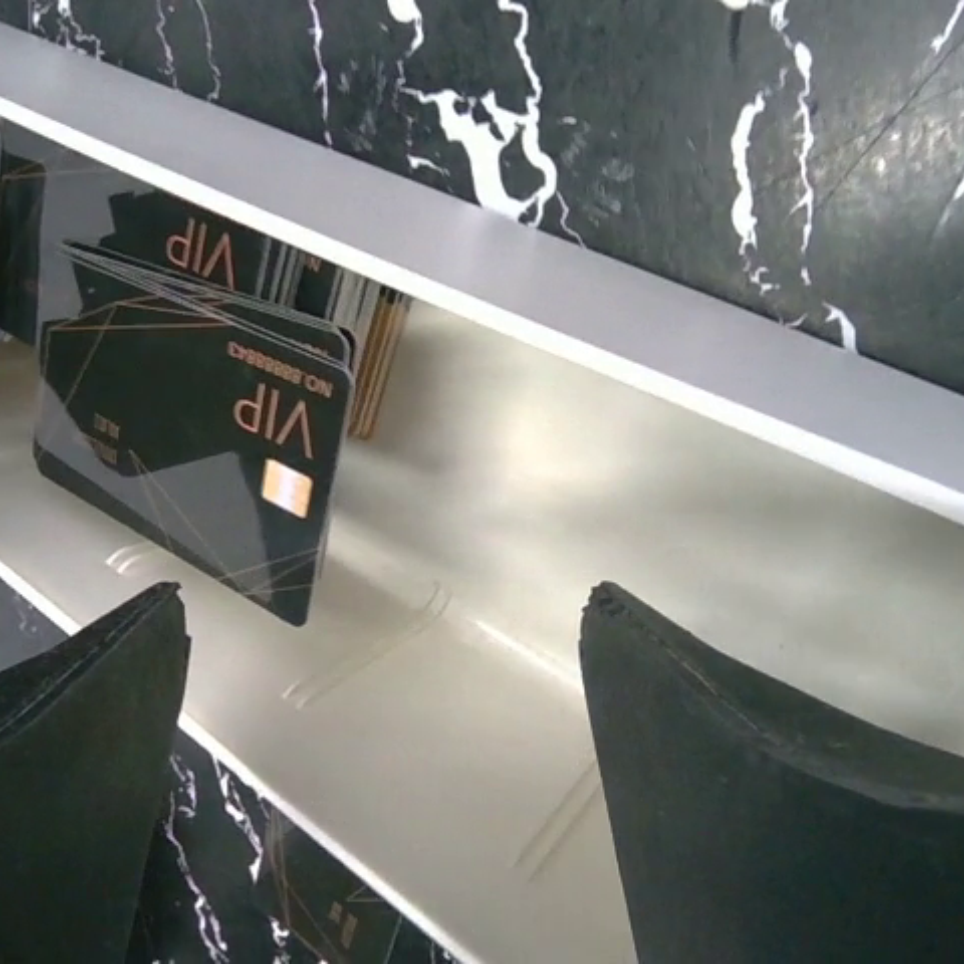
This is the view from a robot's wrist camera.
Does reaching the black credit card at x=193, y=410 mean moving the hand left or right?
Looks like left.

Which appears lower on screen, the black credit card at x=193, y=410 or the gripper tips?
In the image, the gripper tips appear lower than the black credit card at x=193, y=410.

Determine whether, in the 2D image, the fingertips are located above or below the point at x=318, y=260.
The fingertips appear below the point at x=318, y=260 in the 2D image.

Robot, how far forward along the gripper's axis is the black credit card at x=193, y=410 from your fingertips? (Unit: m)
Estimated 0.045 m.

